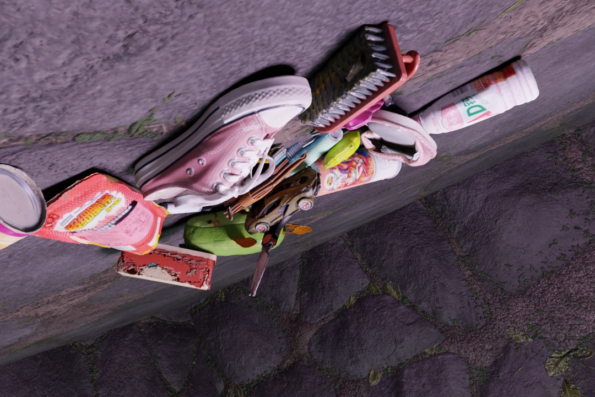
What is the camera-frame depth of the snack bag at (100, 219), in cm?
63.9
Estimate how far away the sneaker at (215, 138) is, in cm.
54.5
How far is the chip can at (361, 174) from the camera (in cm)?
92.7
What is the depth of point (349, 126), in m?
0.683
